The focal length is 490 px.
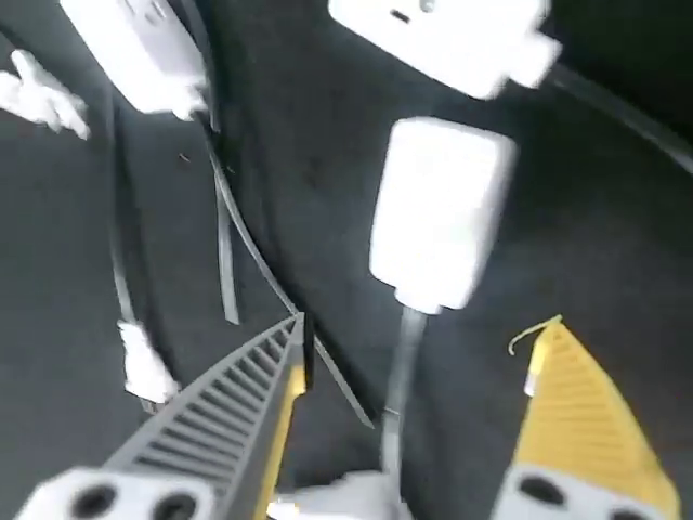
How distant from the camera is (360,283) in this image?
0.207 metres

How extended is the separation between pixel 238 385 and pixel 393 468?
0.145 m

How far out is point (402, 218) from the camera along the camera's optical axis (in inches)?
5.96

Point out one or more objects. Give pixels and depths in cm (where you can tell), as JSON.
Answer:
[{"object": "white socket block", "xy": [439, 212], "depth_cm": 14.4}, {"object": "stray plug", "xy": [142, 363]}]

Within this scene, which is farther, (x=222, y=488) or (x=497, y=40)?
(x=497, y=40)

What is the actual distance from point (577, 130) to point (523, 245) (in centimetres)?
3.8

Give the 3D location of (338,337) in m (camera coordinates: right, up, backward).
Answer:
(-0.004, -0.034, -0.223)

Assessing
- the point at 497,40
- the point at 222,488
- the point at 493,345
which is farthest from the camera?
the point at 493,345

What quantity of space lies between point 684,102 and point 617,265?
4.8cm

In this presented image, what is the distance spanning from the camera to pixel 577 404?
9.8cm

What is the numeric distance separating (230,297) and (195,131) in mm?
83

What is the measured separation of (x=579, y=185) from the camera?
5.76 inches

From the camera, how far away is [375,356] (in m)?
0.213

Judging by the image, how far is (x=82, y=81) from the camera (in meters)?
0.256

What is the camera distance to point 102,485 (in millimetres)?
73

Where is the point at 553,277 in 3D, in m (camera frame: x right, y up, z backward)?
(0.067, -0.005, -0.159)

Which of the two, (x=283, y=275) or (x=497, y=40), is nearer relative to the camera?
(x=497, y=40)

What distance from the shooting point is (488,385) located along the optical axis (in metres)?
0.183
